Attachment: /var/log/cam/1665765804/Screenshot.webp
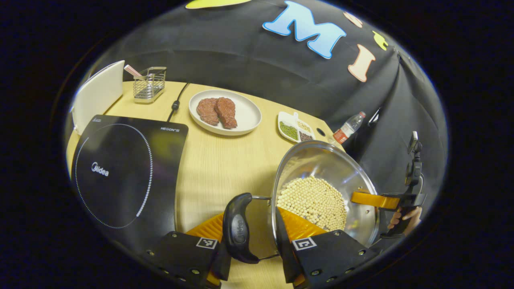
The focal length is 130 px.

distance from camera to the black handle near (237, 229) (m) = 0.079
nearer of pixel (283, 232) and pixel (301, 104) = pixel (283, 232)
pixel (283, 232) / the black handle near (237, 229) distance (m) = 0.038
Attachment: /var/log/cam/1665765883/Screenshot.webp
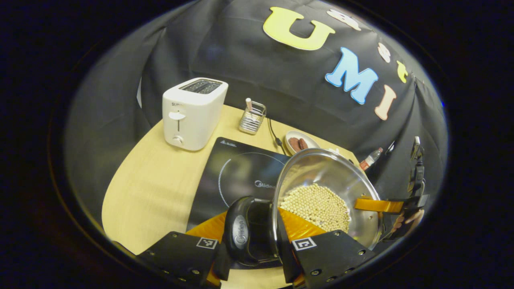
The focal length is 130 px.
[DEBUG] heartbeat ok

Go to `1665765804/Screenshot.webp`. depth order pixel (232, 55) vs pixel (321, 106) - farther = pixel (321, 106)
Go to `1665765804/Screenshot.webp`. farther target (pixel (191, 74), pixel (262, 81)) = pixel (262, 81)
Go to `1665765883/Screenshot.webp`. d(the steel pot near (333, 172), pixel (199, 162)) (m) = 0.309
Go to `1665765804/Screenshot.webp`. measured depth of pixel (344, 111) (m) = 0.588
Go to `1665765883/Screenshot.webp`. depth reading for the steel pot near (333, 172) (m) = 0.248
